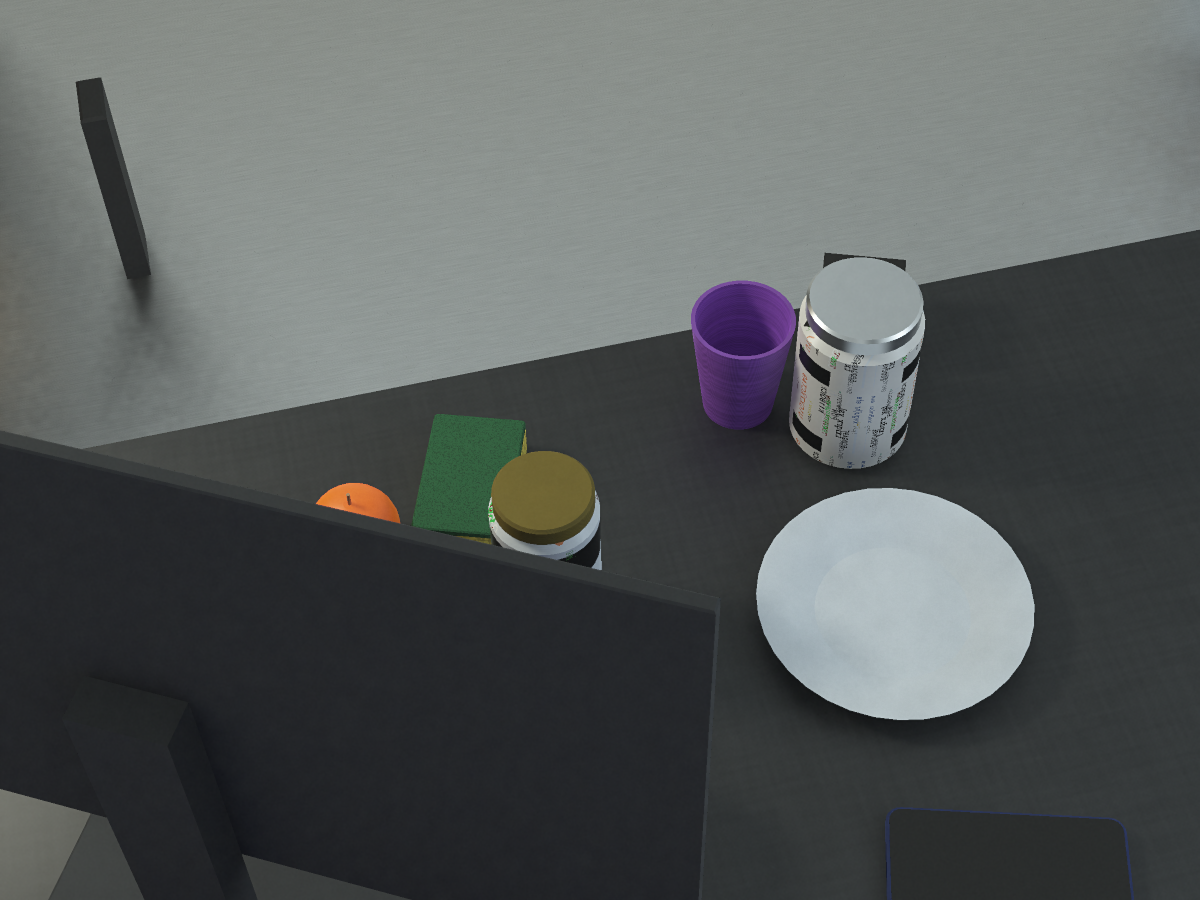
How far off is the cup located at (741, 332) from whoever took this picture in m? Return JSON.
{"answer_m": 1.4}

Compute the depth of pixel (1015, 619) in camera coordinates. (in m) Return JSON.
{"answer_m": 1.3}

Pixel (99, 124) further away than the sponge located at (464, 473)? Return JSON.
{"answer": true}

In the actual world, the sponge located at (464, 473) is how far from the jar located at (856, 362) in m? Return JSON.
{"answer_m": 0.3}

